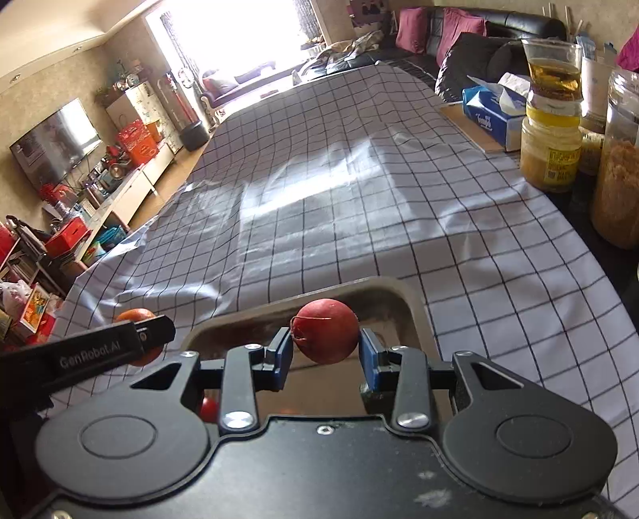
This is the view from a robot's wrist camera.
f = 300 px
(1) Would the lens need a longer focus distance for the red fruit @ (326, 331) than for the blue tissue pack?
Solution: No
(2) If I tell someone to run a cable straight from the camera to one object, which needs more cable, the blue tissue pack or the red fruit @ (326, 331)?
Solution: The blue tissue pack
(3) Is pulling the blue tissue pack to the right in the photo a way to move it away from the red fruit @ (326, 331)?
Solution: Yes
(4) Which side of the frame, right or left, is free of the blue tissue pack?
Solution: Left
